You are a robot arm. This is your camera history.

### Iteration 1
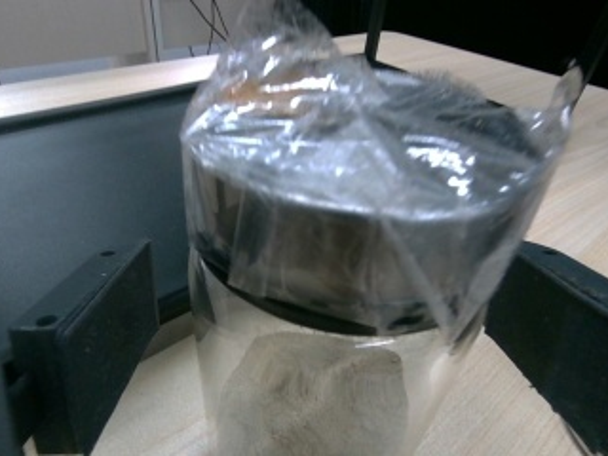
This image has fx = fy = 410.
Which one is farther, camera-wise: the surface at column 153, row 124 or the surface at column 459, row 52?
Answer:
It would be the surface at column 459, row 52.
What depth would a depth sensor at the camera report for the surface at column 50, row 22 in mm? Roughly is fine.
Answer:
Approximately 1294 mm.

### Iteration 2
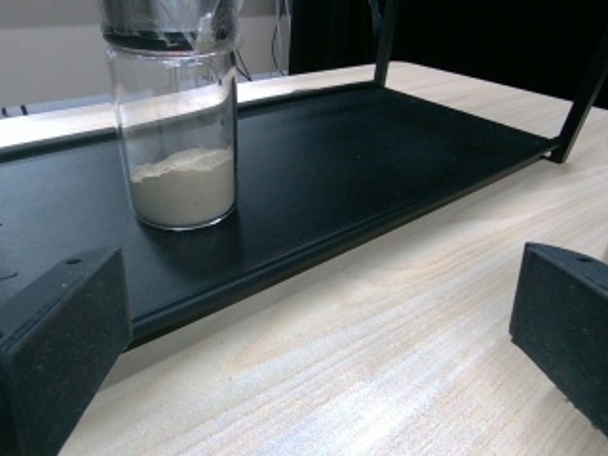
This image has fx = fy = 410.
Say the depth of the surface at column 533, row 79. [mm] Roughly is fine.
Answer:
Approximately 767 mm.

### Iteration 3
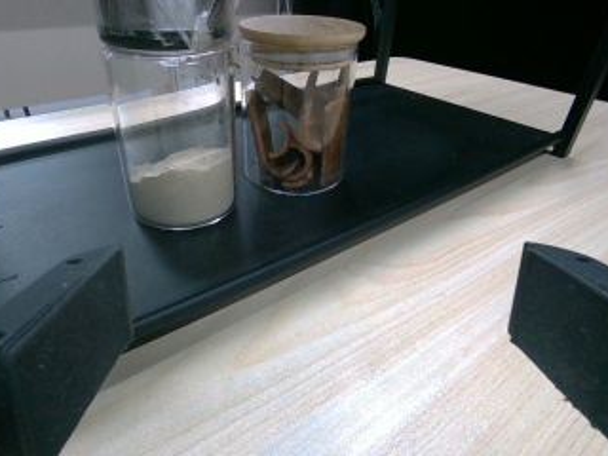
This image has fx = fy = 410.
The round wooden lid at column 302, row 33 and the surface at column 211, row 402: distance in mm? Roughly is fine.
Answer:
Looks like 171 mm.
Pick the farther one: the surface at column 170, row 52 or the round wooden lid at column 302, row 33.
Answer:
The round wooden lid at column 302, row 33, it's more distant.
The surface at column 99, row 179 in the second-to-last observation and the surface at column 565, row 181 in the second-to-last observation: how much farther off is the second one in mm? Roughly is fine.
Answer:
Looks like 65 mm.
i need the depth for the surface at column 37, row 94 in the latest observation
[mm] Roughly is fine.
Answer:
Estimated at 1355 mm.
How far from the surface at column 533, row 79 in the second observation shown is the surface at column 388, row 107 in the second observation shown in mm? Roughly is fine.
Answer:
The distance is about 522 mm.
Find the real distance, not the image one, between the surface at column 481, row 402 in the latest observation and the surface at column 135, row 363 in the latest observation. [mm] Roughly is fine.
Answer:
Straight line: 127 mm.
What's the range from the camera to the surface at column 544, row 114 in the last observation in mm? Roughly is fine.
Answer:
About 437 mm.
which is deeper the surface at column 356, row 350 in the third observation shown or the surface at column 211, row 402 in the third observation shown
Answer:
Farther: the surface at column 356, row 350 in the third observation shown
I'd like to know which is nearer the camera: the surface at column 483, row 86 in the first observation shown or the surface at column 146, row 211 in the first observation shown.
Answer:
The surface at column 146, row 211 in the first observation shown, by the look of it.
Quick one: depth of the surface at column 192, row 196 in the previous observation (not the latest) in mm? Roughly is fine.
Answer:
Roughly 197 mm.
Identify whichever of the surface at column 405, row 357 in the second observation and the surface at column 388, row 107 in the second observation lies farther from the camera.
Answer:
My answer is the surface at column 388, row 107 in the second observation.
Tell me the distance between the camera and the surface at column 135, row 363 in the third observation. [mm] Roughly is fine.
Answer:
The depth is 152 mm.
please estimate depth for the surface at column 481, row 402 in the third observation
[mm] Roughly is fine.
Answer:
Estimated at 148 mm.
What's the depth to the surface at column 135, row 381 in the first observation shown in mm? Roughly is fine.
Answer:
140 mm.
